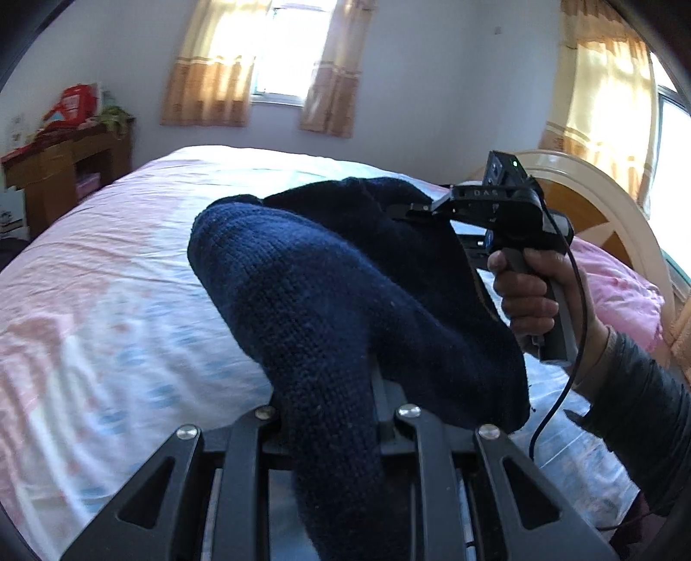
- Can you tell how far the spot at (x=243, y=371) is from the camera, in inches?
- 8.2 inches.
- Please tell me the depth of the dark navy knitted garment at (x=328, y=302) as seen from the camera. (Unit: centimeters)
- 9.4 centimeters.
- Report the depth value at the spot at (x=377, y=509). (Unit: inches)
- 2.4 inches.
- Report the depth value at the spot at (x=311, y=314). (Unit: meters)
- 0.088 meters.
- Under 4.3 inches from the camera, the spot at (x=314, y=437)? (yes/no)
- Yes.
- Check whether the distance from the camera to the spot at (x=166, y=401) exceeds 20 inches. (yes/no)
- No.
